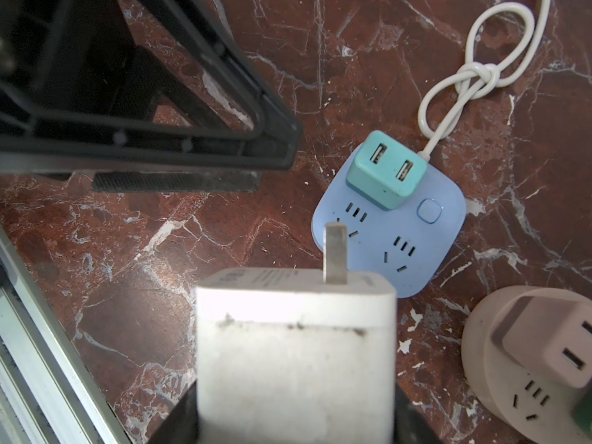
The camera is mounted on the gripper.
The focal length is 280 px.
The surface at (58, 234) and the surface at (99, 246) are 4.2 cm apart.
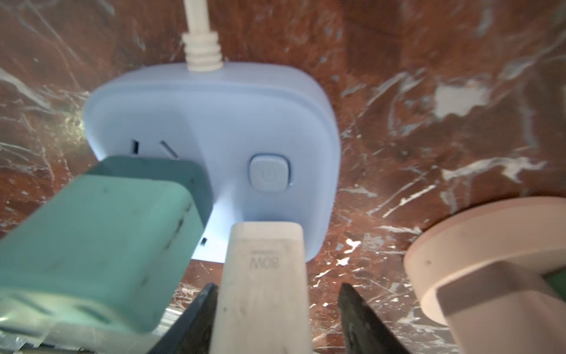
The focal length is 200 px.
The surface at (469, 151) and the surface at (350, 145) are 5.6 cm apart.
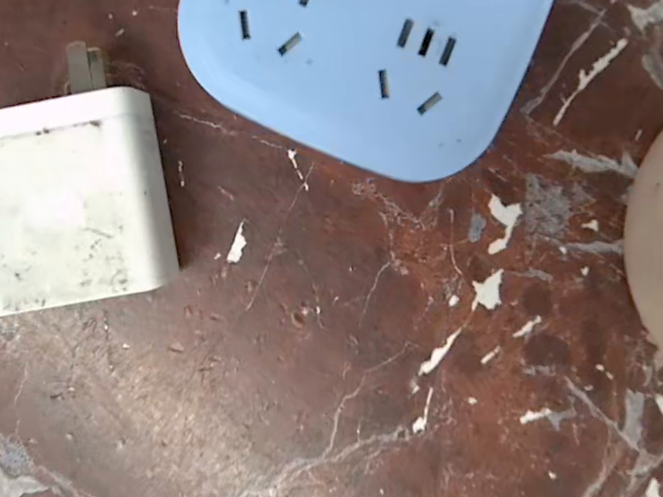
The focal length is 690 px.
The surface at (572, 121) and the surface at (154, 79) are 13.6 cm apart.
